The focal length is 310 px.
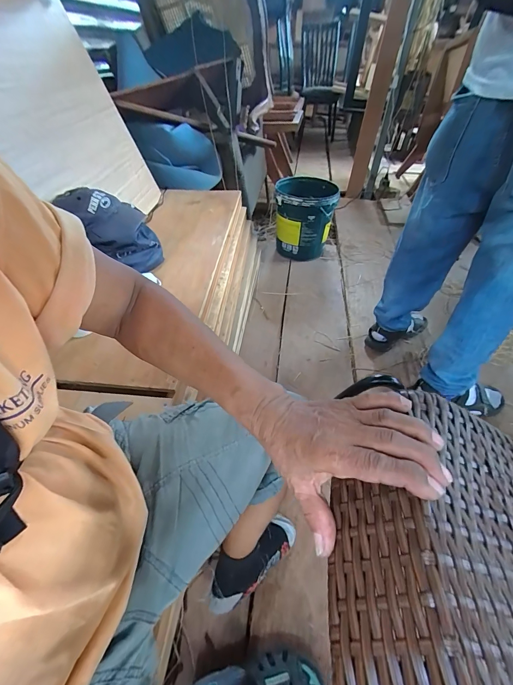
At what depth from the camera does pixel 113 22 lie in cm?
133.8

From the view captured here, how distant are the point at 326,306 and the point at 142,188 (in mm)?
873

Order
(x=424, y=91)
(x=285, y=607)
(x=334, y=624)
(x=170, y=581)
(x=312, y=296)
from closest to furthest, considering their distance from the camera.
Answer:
(x=334, y=624), (x=170, y=581), (x=285, y=607), (x=312, y=296), (x=424, y=91)

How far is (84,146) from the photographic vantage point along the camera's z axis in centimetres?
103.1

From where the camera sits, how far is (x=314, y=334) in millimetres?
1224

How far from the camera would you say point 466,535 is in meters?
0.217

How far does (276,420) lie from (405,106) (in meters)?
2.617

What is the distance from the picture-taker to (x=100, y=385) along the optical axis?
0.664 m

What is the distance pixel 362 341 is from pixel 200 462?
0.947 metres

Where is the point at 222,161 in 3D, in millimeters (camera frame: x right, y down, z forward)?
(-158, -838, 1452)

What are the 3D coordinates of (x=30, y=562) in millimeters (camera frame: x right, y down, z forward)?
(-166, 162, 230)

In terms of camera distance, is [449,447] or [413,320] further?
[413,320]

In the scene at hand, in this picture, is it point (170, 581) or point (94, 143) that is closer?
point (170, 581)

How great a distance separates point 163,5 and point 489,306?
1789 millimetres

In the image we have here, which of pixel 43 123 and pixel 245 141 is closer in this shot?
pixel 43 123

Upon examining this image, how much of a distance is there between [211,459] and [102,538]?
0.542 ft

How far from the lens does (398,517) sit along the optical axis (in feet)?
0.735

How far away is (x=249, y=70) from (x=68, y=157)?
3.377 feet

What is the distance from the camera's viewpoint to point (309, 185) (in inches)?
62.27

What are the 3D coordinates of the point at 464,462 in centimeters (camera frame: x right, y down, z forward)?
(17.5, 10.1, 26.3)

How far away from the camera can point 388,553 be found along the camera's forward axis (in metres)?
0.213

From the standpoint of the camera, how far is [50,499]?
25.1 centimetres

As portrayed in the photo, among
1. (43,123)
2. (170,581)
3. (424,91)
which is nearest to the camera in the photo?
(170,581)
